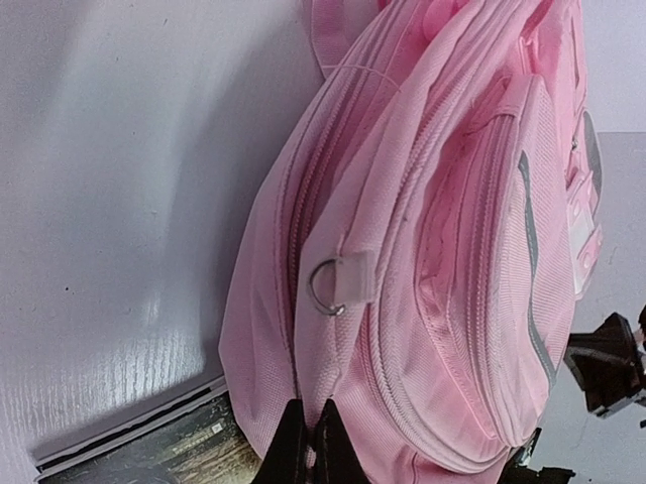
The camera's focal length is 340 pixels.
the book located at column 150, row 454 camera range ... 11 centimetres
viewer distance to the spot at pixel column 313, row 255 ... 9 centimetres
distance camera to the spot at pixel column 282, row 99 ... 15 centimetres
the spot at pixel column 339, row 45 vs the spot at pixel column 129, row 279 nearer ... the spot at pixel column 129, row 279
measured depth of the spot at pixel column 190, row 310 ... 13 centimetres
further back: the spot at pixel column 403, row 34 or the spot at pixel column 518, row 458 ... the spot at pixel column 518, row 458
